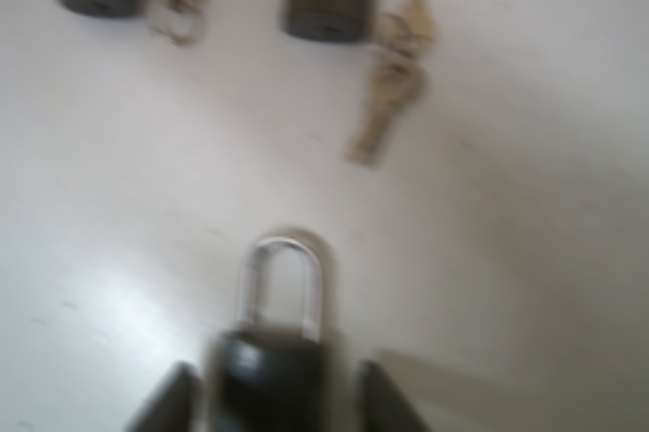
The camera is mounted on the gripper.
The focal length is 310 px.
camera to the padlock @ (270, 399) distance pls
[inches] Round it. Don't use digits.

Four inches

